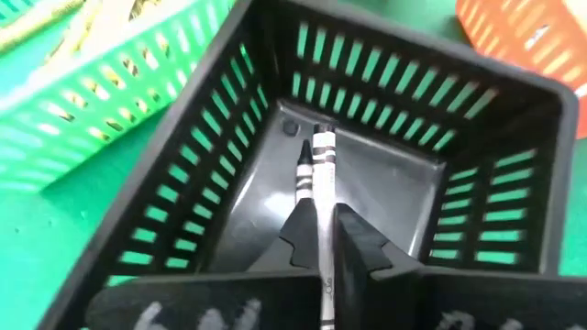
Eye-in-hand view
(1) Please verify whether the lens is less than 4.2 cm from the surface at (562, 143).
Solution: no
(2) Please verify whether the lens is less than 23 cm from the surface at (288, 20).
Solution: yes
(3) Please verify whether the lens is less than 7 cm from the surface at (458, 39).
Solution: no
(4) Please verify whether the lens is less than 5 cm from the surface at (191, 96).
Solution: no
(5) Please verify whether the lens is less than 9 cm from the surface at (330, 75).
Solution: no
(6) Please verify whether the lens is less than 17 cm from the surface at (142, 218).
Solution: yes
